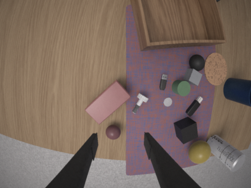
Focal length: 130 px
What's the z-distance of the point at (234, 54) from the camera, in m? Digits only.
0.306
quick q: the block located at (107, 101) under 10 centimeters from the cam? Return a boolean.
False
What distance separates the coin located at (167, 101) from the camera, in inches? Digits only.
12.1
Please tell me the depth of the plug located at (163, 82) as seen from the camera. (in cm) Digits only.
29.1
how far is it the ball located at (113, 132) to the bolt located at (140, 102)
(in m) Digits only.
0.087
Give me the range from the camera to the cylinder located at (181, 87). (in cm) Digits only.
27.3
